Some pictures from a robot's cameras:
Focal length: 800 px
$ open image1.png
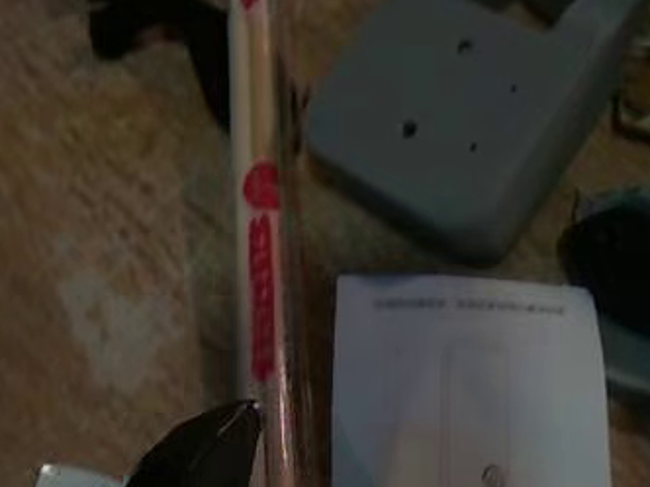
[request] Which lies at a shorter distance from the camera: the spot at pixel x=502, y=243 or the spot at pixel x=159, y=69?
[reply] The spot at pixel x=502, y=243
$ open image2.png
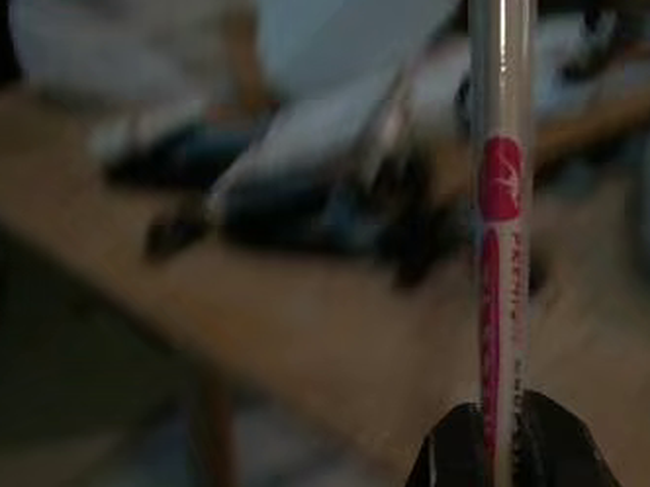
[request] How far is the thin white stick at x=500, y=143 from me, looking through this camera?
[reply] 9.9 centimeters
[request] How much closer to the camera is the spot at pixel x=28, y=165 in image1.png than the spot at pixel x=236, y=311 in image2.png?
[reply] 10.1 centimeters
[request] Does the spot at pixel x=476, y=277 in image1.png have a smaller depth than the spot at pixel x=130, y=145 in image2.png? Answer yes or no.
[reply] Yes
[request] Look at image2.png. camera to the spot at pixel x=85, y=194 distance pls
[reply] 42.2 centimeters
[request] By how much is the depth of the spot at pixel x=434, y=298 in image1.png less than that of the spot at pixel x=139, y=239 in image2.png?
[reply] 21.6 centimeters
